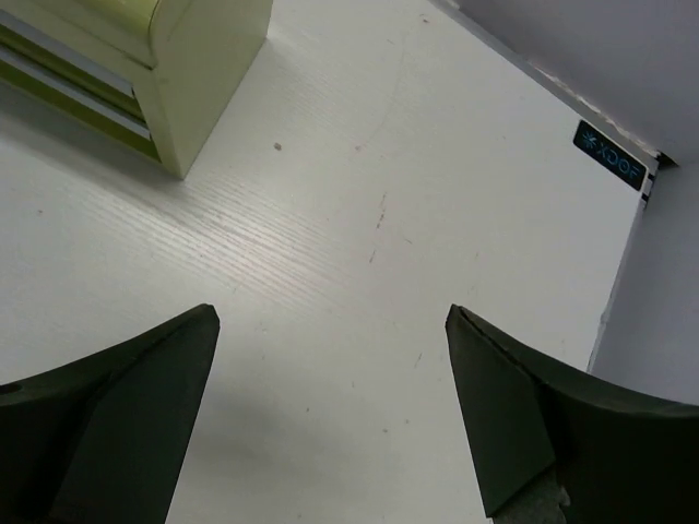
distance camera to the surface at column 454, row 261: 16.4in.
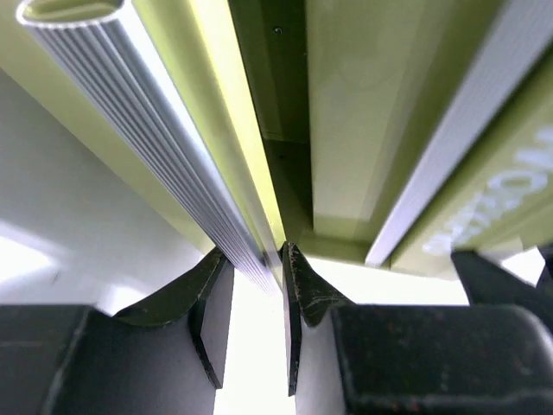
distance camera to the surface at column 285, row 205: 10.8in.
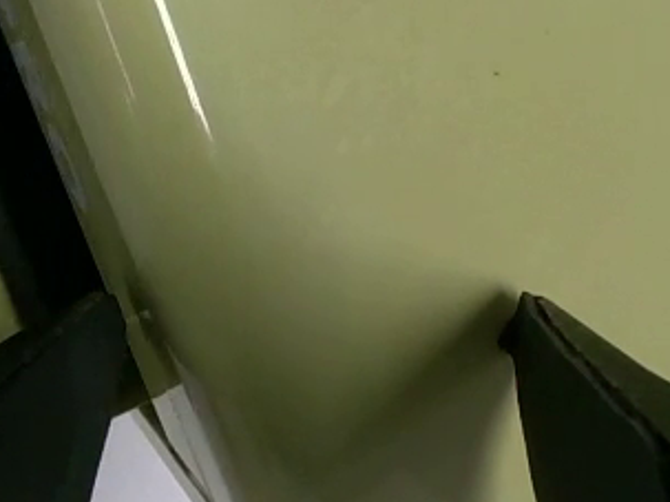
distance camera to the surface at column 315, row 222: 5.2in.
